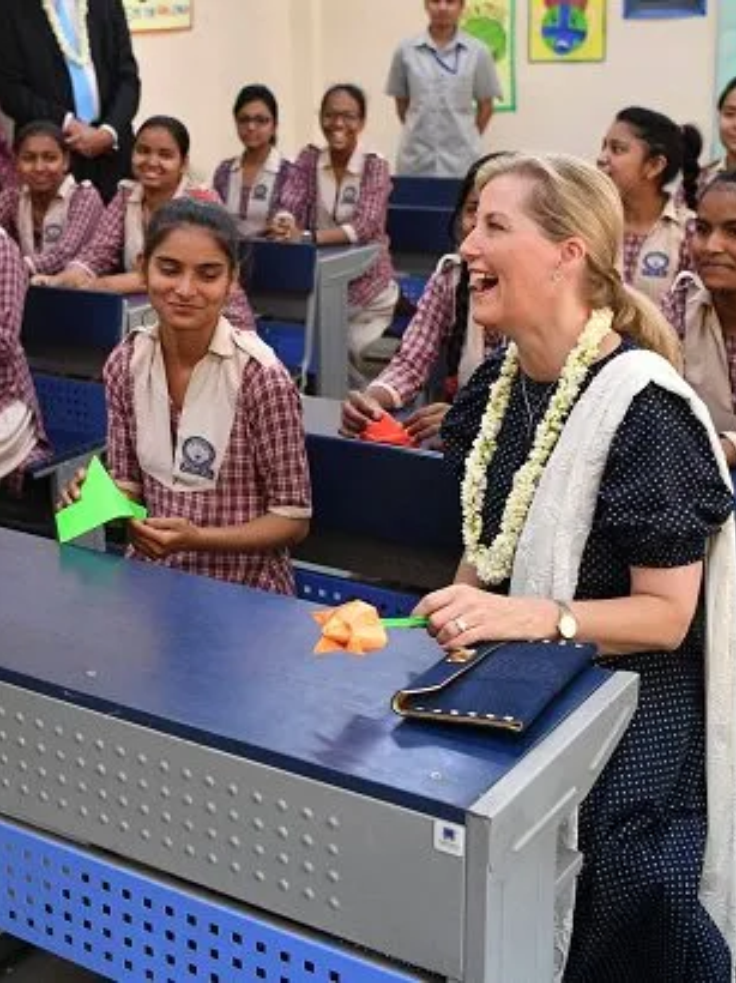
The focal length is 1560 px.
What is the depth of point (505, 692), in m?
1.546
